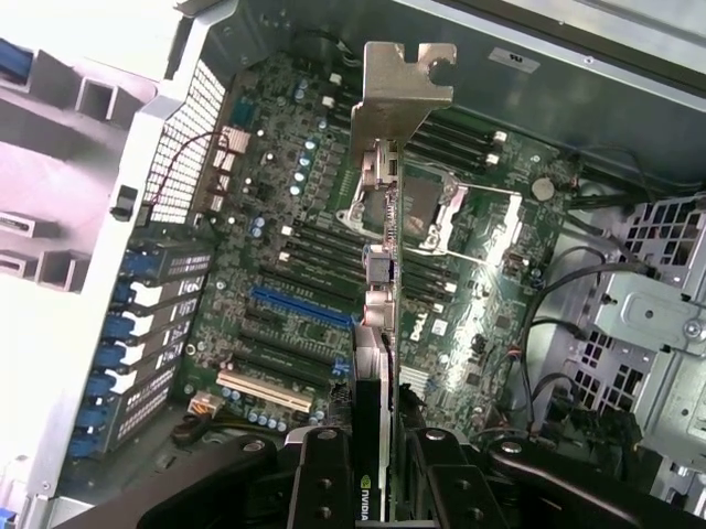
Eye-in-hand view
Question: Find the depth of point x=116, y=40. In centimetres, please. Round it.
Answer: 39

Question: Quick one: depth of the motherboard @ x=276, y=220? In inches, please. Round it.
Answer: 15

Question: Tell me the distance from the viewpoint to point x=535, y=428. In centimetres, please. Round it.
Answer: 37

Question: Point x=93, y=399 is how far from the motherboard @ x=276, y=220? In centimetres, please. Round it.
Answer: 19

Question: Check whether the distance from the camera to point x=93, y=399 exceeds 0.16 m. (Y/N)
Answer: Y.

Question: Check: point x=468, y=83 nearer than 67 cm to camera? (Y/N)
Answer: Y.

